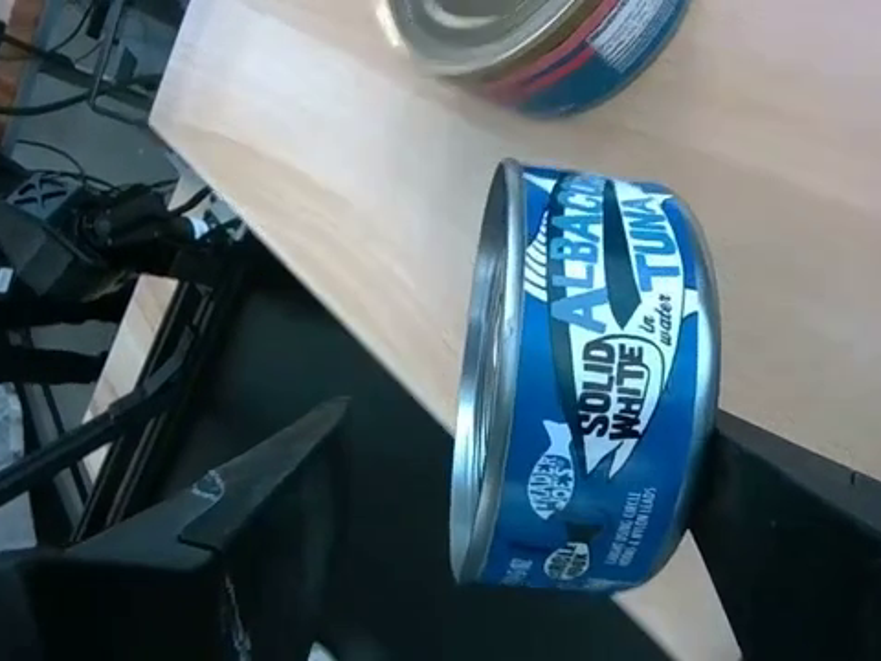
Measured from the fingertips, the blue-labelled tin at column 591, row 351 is 2.9 centimeters away.
